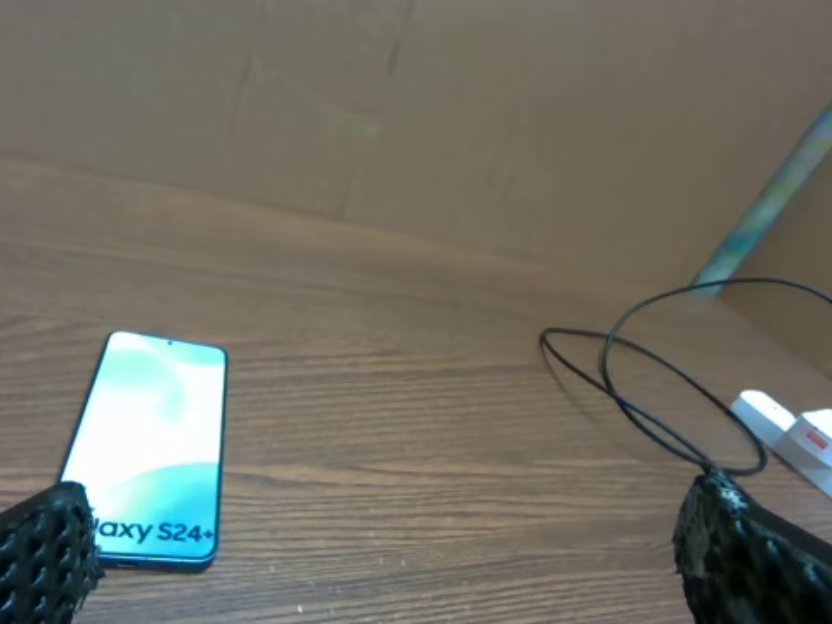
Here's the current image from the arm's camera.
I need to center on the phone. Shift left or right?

left

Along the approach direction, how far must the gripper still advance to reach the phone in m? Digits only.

0.165

